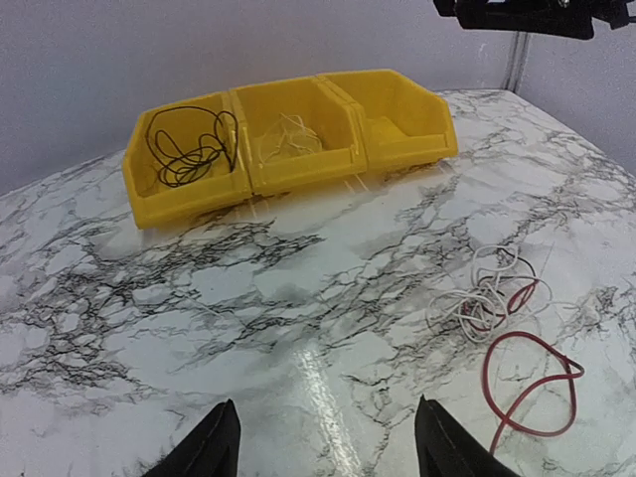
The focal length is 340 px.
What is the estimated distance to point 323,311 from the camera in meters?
0.254

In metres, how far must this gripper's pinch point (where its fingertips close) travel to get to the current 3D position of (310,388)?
0.126

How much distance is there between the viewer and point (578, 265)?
27.2cm

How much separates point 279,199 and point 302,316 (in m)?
0.148

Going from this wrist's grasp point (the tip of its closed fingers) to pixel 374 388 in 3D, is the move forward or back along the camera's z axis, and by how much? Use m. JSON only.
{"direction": "forward", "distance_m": 0.116}

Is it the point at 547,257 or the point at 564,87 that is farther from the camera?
the point at 564,87

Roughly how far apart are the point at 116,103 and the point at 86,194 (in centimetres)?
17.0

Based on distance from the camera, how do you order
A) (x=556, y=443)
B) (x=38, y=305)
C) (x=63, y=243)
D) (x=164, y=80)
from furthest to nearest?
(x=164, y=80), (x=63, y=243), (x=38, y=305), (x=556, y=443)

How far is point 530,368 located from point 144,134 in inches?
17.67

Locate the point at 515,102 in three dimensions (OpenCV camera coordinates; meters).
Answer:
(0.397, -0.295, 0.578)

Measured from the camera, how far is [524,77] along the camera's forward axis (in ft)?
2.042

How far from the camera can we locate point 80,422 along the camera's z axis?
0.595 ft

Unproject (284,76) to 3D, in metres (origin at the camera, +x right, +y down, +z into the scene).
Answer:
(-0.067, -0.288, 0.522)

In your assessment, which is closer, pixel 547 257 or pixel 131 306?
pixel 131 306

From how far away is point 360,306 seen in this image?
0.840ft

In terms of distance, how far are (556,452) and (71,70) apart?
726mm

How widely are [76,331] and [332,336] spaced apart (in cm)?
22.8

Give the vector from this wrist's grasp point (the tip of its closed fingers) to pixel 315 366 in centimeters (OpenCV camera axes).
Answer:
(-0.7, 3.0, 12.9)

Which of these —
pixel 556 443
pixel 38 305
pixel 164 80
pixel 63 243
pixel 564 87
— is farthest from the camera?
pixel 564 87

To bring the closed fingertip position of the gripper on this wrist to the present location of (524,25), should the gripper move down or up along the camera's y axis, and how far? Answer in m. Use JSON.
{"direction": "up", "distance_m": 0.175}

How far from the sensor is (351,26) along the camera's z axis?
1.610 ft

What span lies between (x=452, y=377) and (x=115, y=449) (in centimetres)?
24.2

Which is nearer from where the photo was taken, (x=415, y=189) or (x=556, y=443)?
(x=556, y=443)

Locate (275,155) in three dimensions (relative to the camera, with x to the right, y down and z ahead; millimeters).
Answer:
(-61, -113, 410)

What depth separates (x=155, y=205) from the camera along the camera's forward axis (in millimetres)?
293

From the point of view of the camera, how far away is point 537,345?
8.65 inches

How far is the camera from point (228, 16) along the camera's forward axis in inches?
16.52
